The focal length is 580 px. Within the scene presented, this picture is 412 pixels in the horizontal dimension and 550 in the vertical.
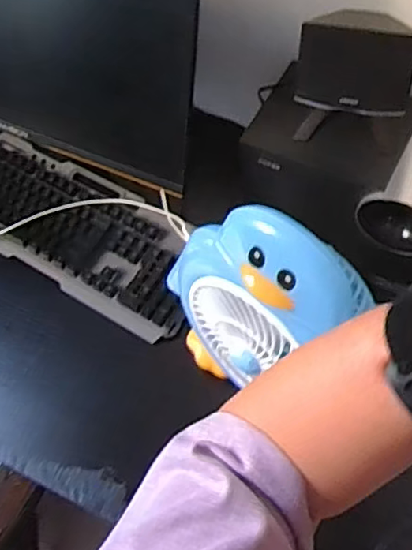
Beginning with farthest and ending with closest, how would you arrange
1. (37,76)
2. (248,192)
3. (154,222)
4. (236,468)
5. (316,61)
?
(37,76) > (154,222) > (248,192) > (316,61) > (236,468)

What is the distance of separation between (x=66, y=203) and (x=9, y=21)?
708 millimetres

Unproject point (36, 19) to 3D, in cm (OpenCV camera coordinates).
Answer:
(-39.7, -60.0, 131.9)

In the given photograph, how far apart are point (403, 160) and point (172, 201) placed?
346mm

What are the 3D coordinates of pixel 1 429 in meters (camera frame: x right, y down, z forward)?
(-0.248, 0.187, 0.727)

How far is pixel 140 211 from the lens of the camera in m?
0.84

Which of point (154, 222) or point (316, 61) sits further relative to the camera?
point (154, 222)

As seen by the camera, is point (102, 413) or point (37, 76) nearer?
point (102, 413)

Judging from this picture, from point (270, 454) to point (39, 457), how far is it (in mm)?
526

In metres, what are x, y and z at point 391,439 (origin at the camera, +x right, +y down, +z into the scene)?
(0.082, 0.072, 0.258)

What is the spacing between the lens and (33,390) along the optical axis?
29.44 inches

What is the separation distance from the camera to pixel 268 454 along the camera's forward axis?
0.927 ft

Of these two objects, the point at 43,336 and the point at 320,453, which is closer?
the point at 320,453

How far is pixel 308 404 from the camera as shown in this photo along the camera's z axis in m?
0.28

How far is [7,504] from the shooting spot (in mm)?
779

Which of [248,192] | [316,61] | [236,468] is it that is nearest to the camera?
[236,468]

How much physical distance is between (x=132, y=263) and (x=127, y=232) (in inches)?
2.02

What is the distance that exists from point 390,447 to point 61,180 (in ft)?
2.36

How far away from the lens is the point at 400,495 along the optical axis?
660mm

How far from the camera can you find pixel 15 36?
131.3cm

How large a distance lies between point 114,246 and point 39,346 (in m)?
0.17

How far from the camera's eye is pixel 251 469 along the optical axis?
281 mm

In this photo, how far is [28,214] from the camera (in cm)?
84.7
